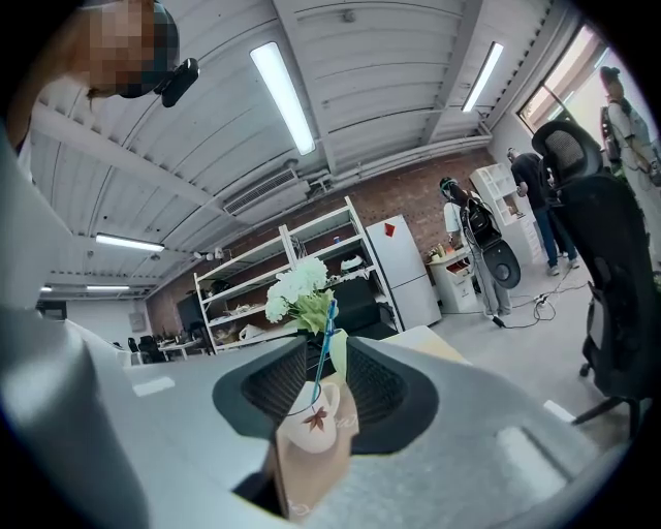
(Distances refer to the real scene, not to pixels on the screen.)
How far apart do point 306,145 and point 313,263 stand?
1734mm

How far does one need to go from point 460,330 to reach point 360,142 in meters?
2.882

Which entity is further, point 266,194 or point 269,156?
point 266,194

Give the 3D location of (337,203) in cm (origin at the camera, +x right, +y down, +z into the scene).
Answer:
(14.7, -101.4, 256.9)

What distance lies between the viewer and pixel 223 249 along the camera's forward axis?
293.7cm

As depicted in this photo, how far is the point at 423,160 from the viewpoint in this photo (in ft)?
7.653

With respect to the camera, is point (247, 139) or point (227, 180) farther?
point (227, 180)

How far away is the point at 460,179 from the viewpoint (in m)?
2.191

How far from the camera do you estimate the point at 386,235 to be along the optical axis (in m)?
1.813

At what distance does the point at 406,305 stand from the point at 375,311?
543 mm

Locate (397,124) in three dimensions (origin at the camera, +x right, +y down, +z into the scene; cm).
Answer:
(104.8, -210.7, 180.5)

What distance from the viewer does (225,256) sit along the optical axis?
2.385 meters

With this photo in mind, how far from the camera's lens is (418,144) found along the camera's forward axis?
2.317m

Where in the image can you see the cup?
(308, 421)

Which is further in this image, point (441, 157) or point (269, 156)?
point (441, 157)

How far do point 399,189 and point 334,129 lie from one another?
4.673ft

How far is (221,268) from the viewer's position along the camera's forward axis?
7.212 ft

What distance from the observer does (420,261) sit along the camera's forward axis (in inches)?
67.62
